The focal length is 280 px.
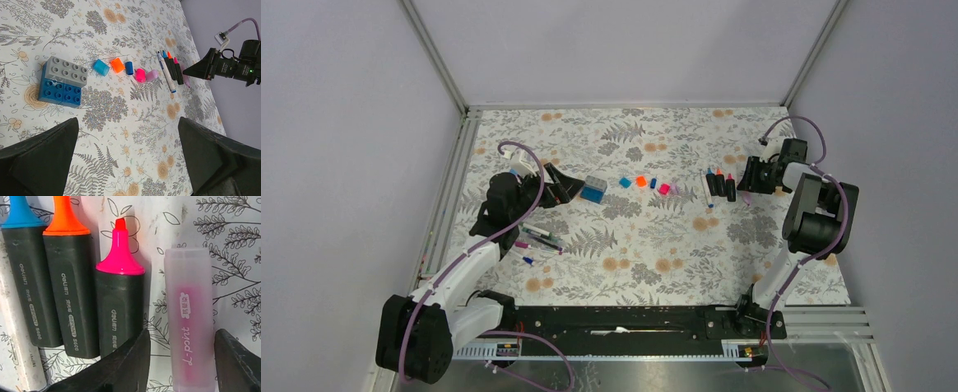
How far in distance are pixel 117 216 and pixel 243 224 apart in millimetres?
67

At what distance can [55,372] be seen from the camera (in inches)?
8.13

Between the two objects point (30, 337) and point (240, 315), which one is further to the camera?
point (30, 337)

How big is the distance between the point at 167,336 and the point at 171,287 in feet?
0.112

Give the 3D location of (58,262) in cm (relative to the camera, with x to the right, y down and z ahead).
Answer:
(-3.7, -1.7, 16.0)

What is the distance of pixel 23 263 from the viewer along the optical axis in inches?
6.78

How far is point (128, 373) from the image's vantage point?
95 mm

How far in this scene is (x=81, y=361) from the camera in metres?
0.194

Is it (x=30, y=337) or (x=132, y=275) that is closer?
(x=132, y=275)

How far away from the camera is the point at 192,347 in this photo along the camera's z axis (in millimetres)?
142

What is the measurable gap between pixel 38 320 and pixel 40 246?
45 millimetres

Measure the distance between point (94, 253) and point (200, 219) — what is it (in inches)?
2.43

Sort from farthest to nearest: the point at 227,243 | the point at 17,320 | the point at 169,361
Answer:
the point at 17,320
the point at 169,361
the point at 227,243

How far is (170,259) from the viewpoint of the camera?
137 millimetres

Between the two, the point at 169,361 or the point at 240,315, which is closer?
the point at 240,315

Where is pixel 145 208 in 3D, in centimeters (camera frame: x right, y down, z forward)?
(0.8, -4.4, 14.7)

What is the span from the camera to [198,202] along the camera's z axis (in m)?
0.134

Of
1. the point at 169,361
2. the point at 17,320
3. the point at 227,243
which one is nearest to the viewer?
the point at 227,243

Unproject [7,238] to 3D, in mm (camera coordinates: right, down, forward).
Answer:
(-66, -30, 171)

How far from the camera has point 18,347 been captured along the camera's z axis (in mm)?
194

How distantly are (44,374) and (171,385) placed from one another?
91mm

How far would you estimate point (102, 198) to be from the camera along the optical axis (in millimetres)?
157
